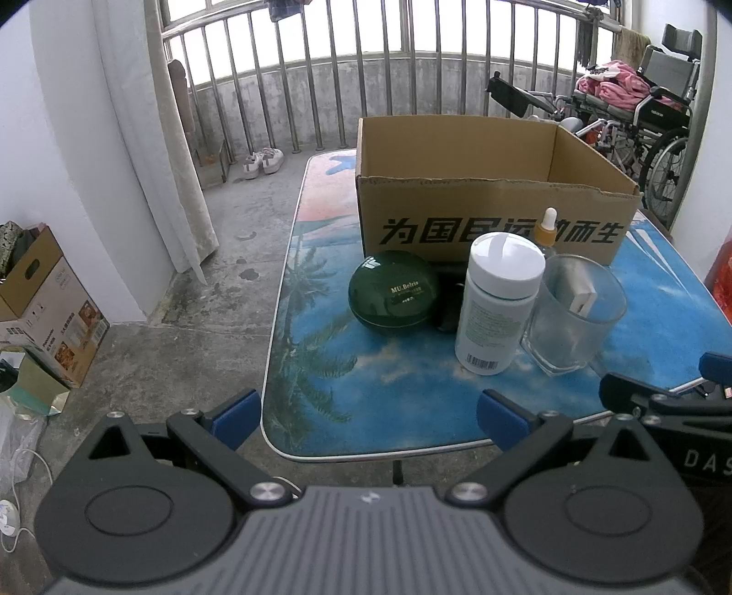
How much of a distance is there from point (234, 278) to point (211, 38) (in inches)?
64.92

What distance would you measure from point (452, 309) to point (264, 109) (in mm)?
2096

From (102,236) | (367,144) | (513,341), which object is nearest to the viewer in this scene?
(513,341)

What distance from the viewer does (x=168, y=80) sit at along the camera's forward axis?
2.536 feet

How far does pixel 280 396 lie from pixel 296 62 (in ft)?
6.82

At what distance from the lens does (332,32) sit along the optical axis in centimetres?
146.3

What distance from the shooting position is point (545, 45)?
1.39 metres

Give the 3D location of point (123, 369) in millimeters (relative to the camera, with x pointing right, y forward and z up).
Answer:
(-799, 894, -182)

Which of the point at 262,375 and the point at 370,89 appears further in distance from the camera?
the point at 370,89

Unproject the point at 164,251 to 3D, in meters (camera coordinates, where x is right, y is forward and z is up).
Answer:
(-0.768, 1.107, 0.233)

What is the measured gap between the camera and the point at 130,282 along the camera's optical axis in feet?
3.05

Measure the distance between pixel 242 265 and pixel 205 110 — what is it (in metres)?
1.41

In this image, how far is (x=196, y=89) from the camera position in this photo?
164.9 centimetres

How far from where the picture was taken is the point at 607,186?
0.33 metres

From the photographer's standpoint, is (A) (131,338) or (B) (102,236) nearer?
(B) (102,236)

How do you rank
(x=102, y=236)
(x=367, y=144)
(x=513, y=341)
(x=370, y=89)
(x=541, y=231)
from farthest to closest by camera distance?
(x=370, y=89) > (x=102, y=236) > (x=367, y=144) > (x=541, y=231) > (x=513, y=341)

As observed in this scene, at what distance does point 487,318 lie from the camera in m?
0.23

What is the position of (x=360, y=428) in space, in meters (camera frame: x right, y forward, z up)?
(-0.007, 0.255, -0.089)

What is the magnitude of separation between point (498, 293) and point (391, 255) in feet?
0.38

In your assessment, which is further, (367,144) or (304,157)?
(304,157)

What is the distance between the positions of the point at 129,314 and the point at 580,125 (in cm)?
190.9

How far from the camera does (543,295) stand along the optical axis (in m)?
0.23

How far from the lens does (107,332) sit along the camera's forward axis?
3.305 ft
